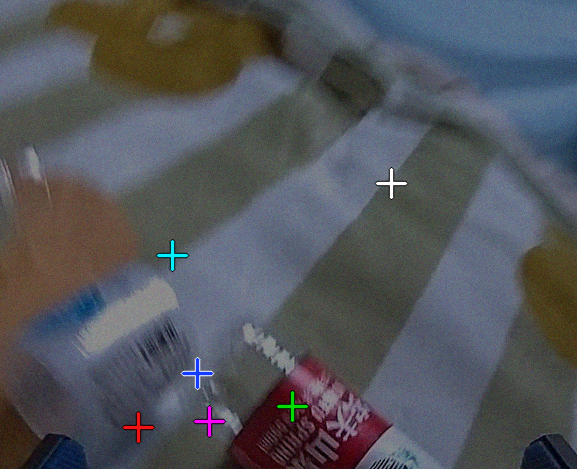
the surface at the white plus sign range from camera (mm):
426
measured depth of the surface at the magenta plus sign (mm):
236
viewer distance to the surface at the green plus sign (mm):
192
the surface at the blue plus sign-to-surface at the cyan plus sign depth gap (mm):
54
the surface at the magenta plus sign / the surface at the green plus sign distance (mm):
64
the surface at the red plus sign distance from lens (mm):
221
